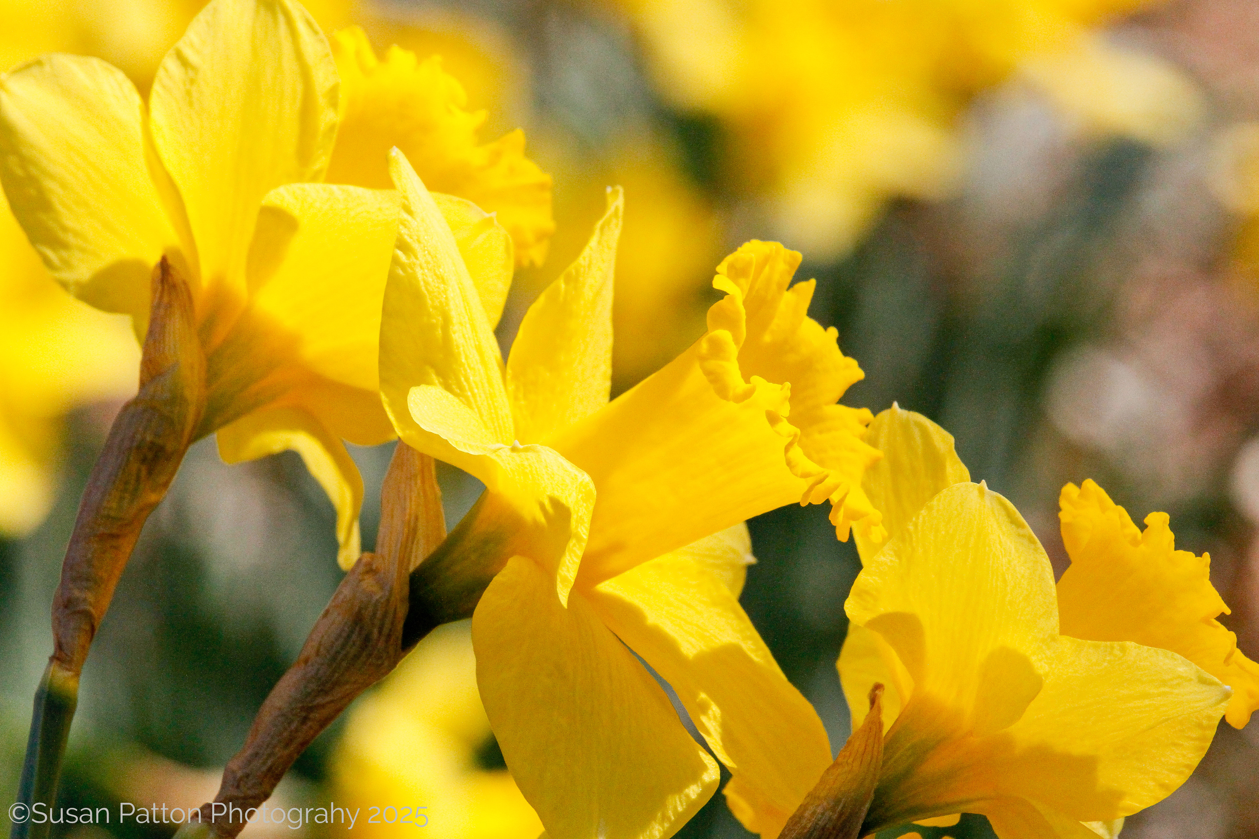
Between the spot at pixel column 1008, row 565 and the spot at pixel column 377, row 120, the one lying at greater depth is the spot at pixel column 377, row 120.
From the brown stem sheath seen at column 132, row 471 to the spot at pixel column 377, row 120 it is 2.5 in.
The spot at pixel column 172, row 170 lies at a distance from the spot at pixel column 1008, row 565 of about 4.4 in.
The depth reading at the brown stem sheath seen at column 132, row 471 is 7.3 in.
